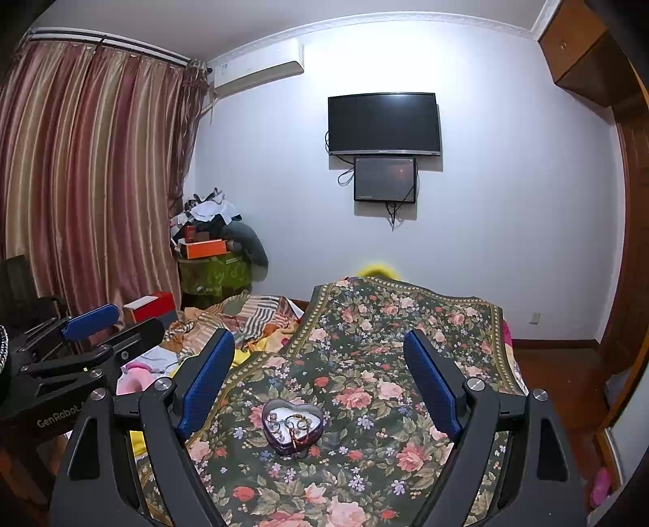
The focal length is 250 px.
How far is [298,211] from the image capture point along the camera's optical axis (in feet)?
5.908

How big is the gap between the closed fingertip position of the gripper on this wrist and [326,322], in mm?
680

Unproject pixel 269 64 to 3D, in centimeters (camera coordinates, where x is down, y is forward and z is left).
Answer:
(-159.8, 145.8, 37.0)

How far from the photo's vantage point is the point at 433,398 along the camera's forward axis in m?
0.084

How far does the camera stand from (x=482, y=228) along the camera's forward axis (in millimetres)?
1341

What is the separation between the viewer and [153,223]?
1.615 m

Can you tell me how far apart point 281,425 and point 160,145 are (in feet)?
7.065

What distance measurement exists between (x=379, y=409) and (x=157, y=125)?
231.9 centimetres

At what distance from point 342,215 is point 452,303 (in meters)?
1.026

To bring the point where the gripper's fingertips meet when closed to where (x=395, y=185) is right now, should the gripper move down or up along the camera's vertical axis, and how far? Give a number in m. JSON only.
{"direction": "up", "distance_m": 0.548}

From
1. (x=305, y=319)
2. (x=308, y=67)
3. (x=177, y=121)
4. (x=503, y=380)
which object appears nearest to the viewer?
(x=503, y=380)

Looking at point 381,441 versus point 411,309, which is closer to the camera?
point 381,441

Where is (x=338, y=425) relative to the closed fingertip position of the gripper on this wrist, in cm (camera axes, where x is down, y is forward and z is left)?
(22.9, 23.2, -3.7)

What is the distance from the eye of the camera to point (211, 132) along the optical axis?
6.351ft

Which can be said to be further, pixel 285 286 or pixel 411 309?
pixel 285 286

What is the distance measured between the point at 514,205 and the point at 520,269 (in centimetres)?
43.3

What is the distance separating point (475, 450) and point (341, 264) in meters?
1.739

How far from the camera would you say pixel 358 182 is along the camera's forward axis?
152.1cm

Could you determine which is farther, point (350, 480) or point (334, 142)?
point (334, 142)

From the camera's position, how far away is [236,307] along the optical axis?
1277 millimetres

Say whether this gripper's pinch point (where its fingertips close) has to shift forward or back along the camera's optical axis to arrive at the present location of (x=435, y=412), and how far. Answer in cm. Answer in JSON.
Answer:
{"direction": "back", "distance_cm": 5.0}

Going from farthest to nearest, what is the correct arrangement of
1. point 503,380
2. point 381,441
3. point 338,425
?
1. point 503,380
2. point 338,425
3. point 381,441

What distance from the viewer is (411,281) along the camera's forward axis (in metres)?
1.611

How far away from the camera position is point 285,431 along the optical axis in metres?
0.332

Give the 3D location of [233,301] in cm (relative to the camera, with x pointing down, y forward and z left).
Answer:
(18.6, 132.4, 45.7)

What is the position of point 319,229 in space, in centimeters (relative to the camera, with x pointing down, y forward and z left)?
(-27.7, 177.6, -2.2)

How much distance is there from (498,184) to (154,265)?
2.490 m
